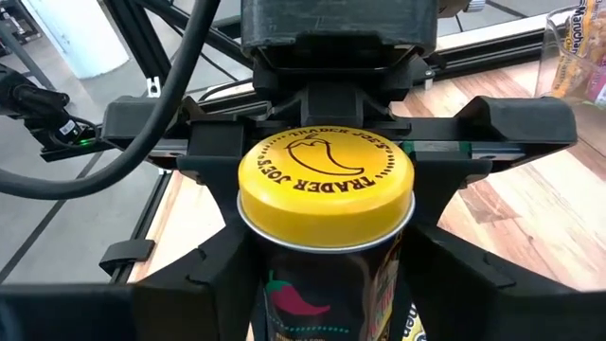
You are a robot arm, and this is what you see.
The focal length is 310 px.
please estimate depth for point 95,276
1.47 m

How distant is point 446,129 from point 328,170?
0.08 m

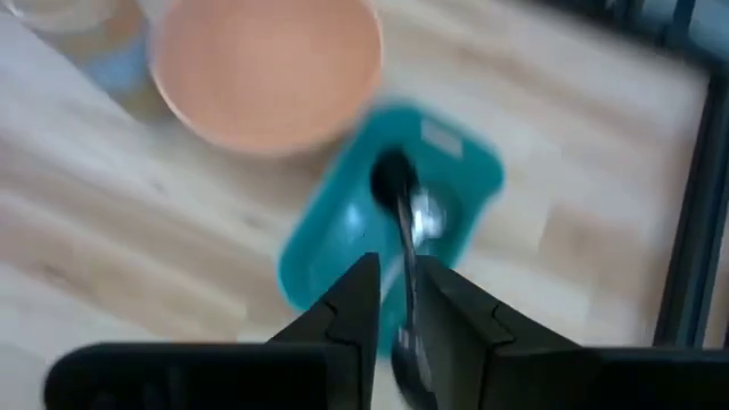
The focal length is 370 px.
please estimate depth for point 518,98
0.33 m

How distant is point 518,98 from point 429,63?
0.09 m

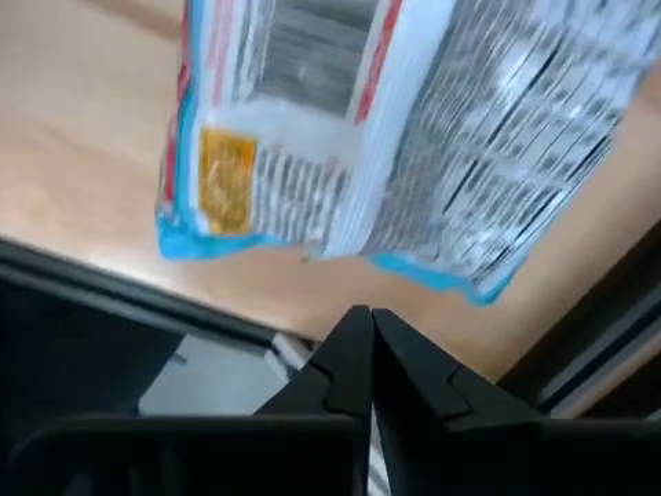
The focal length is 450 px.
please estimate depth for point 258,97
0.10 m

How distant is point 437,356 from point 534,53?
0.06 m

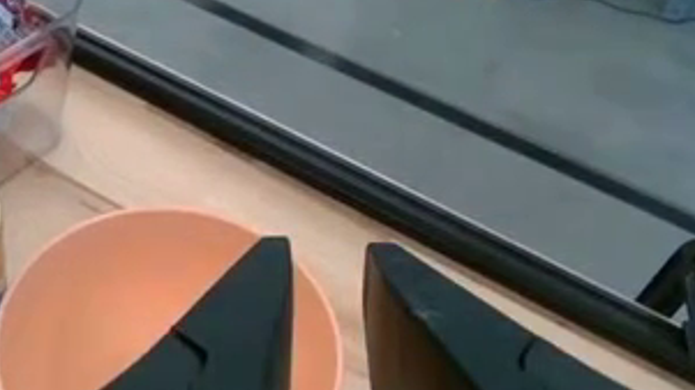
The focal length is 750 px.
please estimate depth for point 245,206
0.49 m

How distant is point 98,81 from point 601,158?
1.84 m

